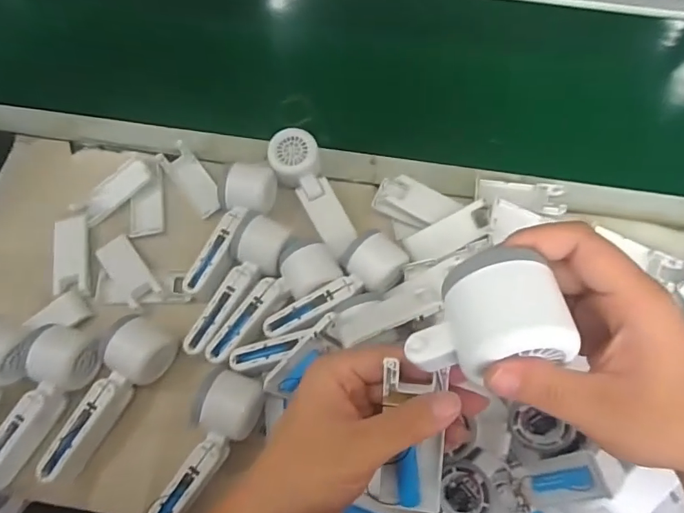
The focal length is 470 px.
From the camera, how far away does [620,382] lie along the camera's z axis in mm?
213

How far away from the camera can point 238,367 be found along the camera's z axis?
476 millimetres

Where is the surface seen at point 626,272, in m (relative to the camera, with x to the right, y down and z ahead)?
(0.136, 0.008, 0.219)

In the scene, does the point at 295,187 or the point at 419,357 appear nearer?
the point at 419,357

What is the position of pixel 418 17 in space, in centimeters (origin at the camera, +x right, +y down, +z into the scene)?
(12.4, -38.5, 77.1)

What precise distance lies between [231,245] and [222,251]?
0.040 feet

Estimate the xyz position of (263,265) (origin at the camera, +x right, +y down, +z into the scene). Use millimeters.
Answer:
(-87, 10, 531)

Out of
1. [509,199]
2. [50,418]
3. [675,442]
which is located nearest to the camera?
[675,442]

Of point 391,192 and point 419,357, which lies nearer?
point 419,357

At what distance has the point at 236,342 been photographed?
48.7 centimetres

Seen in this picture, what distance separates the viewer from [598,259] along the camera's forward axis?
22.1 cm

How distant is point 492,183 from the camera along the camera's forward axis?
1.875 feet

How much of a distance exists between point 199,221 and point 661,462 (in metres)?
0.51

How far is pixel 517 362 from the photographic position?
20.9cm

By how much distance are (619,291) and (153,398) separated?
1.519ft

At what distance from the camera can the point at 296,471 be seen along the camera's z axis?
265mm

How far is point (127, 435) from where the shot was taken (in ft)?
1.65

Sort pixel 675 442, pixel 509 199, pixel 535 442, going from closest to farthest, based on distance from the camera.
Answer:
pixel 675 442 → pixel 535 442 → pixel 509 199

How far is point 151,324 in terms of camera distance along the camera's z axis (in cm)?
51.2

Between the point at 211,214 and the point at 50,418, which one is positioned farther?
the point at 211,214

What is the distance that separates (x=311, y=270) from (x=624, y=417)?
345mm

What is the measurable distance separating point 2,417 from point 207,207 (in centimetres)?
29.7

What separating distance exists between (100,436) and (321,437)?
322 mm
